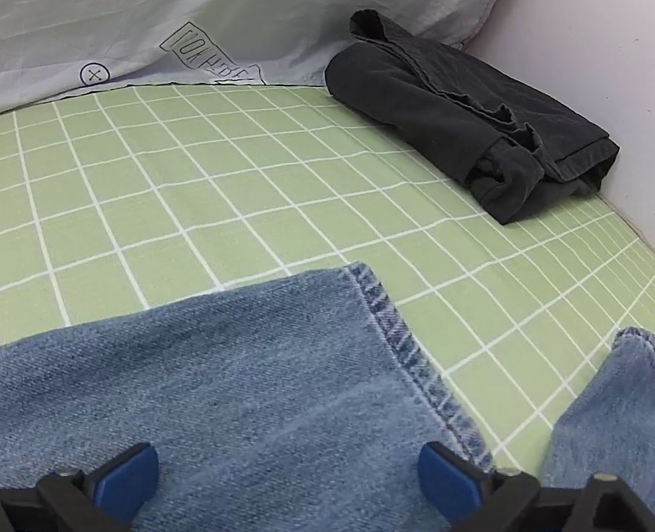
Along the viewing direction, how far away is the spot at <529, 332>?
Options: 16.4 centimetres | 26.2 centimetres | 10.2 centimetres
26.2 centimetres
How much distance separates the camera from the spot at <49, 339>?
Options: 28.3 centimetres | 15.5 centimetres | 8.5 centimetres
15.5 centimetres
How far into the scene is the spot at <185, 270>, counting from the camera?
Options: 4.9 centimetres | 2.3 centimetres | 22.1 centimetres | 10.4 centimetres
22.1 centimetres
